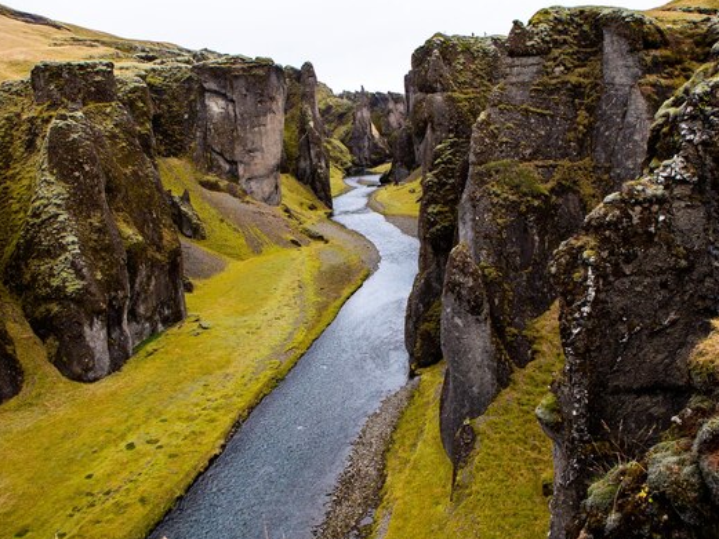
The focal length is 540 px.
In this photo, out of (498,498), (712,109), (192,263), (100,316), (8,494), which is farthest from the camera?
(192,263)

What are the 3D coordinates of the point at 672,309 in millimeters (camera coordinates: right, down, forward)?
(8248, 1056, 13818)

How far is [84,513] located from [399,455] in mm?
17236

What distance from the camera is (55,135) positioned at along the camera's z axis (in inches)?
1793

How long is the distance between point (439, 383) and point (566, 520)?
69.2 ft

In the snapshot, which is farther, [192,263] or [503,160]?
[192,263]

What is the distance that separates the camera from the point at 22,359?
129 feet

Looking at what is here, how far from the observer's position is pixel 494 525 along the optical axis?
69.4ft

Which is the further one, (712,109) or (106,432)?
(106,432)

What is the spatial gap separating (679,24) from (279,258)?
59774mm

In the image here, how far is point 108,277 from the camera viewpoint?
144 ft

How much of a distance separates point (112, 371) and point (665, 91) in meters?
42.4

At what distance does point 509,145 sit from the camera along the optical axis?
30459 millimetres

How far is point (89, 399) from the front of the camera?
3891cm

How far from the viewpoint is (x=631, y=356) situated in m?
14.1

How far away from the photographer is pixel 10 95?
54.4 metres

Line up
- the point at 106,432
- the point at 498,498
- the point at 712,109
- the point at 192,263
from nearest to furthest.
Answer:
the point at 712,109 → the point at 498,498 → the point at 106,432 → the point at 192,263

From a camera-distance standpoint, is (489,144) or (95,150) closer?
(489,144)

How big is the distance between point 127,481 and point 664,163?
3145cm

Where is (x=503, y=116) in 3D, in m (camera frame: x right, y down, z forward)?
(8.37, -8.91, 31.00)

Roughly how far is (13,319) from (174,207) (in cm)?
3910

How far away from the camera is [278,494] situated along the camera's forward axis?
3094 centimetres

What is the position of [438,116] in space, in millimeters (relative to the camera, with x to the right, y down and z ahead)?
(6214, -12043, 42092)
